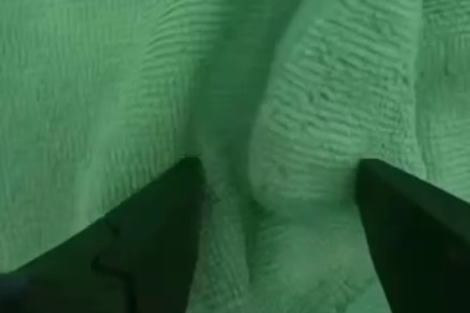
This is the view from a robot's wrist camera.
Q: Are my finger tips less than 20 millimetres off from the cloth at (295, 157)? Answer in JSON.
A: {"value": true}
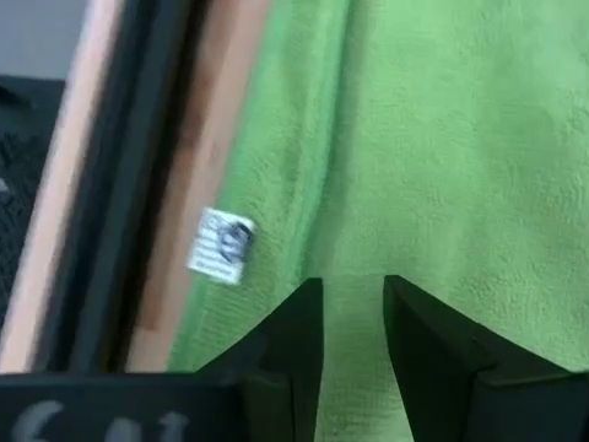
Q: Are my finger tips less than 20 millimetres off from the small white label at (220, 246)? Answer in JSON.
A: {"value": false}
